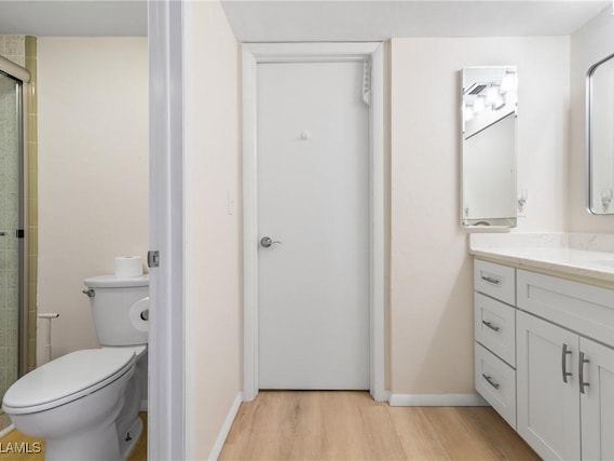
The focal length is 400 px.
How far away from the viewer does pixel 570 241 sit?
7.09 feet

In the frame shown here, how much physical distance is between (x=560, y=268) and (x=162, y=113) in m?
1.47

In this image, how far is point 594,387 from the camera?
4.06ft

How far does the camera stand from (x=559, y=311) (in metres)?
1.40

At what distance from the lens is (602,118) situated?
1.94 m

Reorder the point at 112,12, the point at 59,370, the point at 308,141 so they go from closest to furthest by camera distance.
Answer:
the point at 59,370
the point at 112,12
the point at 308,141

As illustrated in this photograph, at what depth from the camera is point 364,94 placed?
7.67ft

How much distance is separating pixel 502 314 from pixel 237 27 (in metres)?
1.96

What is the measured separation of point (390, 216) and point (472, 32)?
42.8 inches

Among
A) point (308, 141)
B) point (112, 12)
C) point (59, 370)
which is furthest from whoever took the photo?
point (308, 141)

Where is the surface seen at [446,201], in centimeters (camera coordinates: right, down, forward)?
(78, -16, 222)

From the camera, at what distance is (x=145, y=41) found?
87.9 inches

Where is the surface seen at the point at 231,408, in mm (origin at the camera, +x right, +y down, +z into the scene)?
(-384, 905, 2021)

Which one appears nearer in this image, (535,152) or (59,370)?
(59,370)

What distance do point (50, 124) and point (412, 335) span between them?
2337mm

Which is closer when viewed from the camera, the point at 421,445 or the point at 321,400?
the point at 421,445

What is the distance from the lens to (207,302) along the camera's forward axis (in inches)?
63.3

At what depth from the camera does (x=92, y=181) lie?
87.9 inches

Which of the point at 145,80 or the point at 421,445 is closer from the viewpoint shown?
the point at 421,445

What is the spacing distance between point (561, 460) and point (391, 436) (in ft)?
2.35

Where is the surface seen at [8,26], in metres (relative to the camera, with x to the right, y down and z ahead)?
(-1.56, -1.07, 2.09)

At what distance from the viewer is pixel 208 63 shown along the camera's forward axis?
166 cm

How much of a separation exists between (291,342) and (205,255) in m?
1.06
